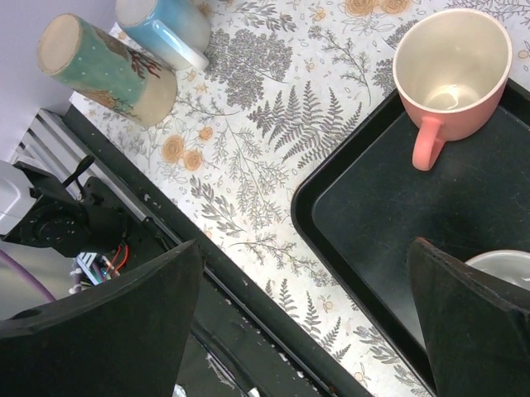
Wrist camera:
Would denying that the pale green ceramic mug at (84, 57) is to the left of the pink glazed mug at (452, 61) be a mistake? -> yes
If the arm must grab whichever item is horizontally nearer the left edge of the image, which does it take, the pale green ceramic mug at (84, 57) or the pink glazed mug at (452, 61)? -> the pale green ceramic mug
